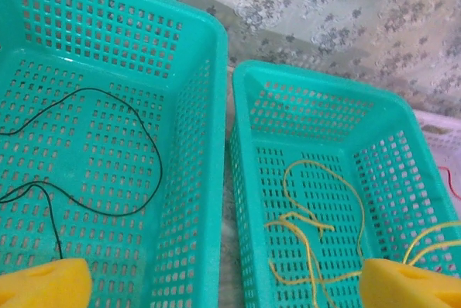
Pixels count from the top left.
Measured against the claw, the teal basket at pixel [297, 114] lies right.
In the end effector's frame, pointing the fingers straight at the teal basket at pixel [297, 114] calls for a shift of 9.7 centimeters right and 4.4 centimeters down.
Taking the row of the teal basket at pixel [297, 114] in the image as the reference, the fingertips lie below it.
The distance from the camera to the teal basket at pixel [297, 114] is 39.8 centimeters.
